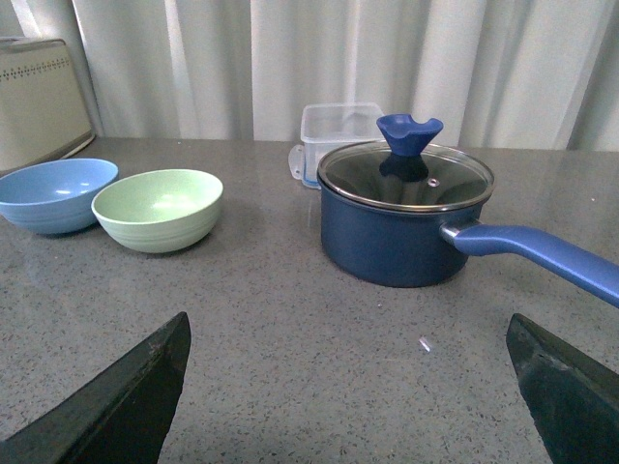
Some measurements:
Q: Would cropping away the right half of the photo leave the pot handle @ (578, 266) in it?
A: No
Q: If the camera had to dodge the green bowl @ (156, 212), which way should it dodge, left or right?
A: Right
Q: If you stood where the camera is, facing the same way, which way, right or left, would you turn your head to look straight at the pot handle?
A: Right
